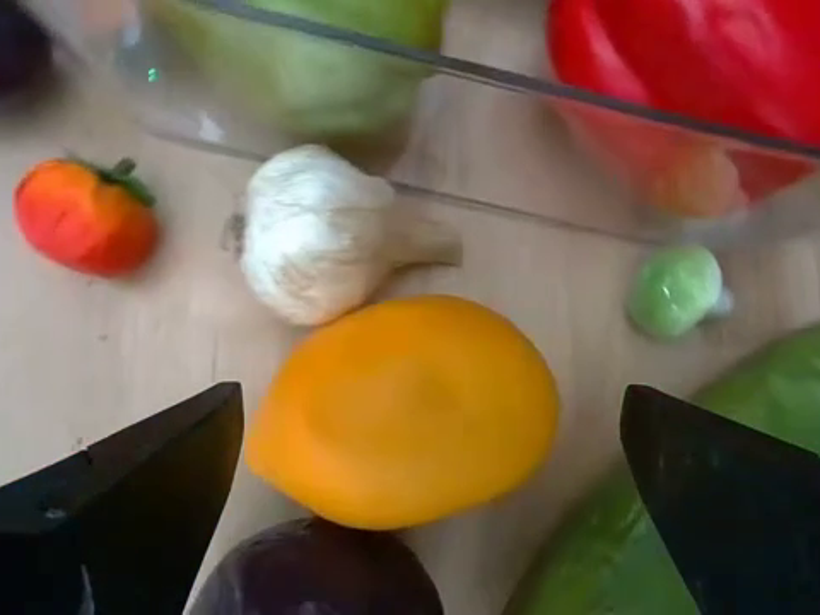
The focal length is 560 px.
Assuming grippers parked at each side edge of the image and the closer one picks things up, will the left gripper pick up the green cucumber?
No.
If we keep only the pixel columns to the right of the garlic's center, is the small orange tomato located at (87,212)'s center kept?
No.
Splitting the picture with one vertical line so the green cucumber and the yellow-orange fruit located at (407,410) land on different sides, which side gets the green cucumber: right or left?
Right.
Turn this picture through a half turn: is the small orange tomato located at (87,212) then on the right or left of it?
Right.
